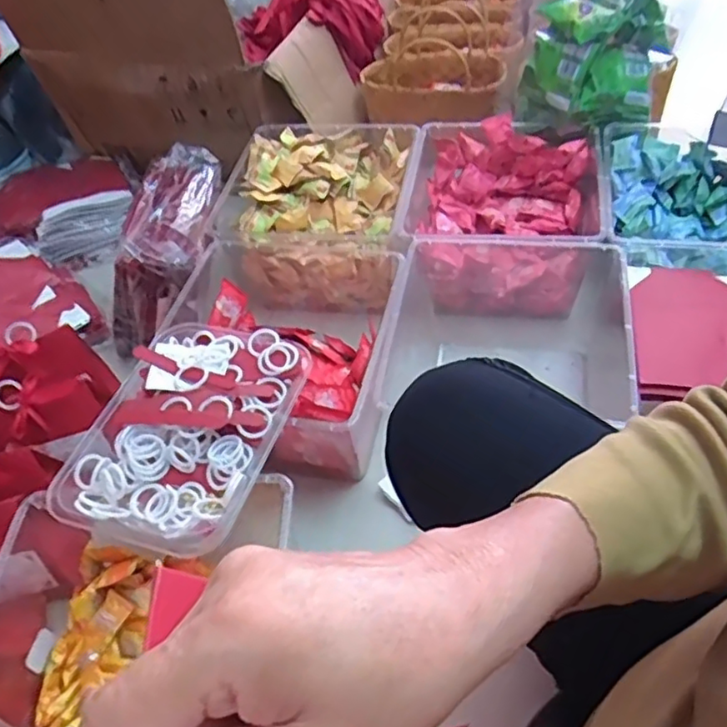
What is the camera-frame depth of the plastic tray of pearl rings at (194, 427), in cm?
68.0
